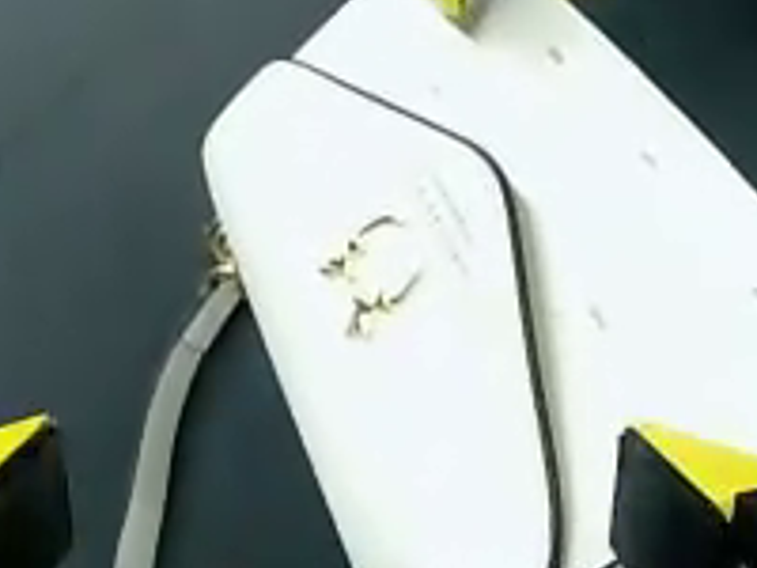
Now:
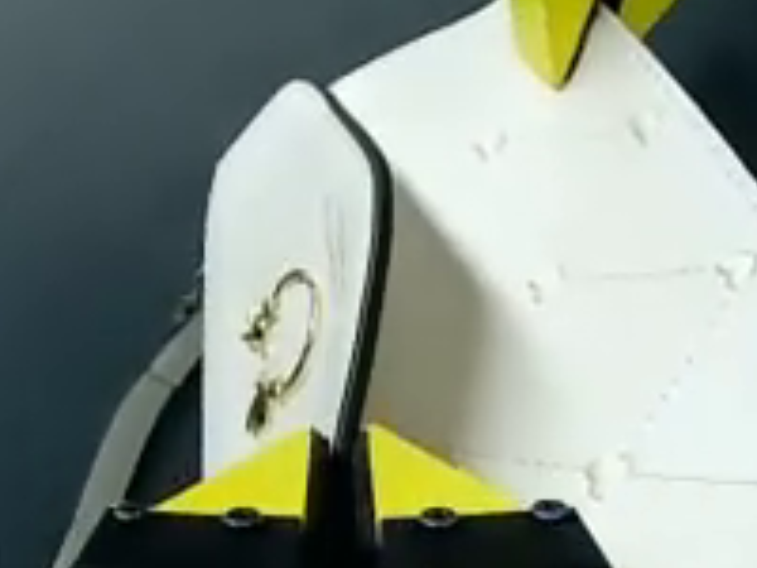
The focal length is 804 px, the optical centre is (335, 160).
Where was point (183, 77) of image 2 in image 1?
[167, 53]
